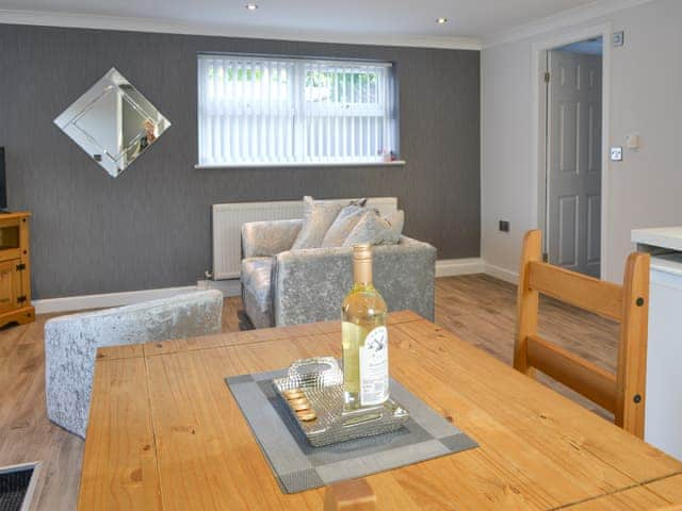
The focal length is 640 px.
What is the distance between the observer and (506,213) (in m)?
6.14

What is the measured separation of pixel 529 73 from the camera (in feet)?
18.5

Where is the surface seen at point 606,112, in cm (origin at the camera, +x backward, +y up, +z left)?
(-481, 108, -201)

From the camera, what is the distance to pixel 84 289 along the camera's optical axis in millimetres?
5332

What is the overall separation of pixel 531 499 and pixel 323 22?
508cm

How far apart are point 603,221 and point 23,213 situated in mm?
4393

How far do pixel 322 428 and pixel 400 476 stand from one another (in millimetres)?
159

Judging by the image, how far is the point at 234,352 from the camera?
1.46 meters

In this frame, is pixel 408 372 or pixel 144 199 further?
pixel 144 199

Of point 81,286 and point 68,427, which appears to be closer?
point 68,427

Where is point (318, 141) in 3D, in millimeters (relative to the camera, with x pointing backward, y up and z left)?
(-5945, 1071, 214)

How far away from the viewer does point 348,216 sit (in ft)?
13.9

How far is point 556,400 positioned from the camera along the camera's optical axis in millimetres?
1136

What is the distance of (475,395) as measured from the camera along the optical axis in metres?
1.17

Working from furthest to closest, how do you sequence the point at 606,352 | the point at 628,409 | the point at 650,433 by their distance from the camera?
the point at 606,352 → the point at 650,433 → the point at 628,409

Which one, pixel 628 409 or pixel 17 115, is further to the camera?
pixel 17 115

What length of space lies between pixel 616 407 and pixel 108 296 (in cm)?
483

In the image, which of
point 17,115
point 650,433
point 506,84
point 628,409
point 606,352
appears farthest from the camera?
point 506,84

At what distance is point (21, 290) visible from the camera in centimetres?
475

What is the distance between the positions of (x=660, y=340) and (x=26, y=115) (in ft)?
15.7

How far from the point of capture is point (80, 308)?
531 centimetres

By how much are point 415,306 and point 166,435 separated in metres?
2.69

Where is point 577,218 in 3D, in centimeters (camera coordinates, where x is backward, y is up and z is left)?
(-580, 34, -216)
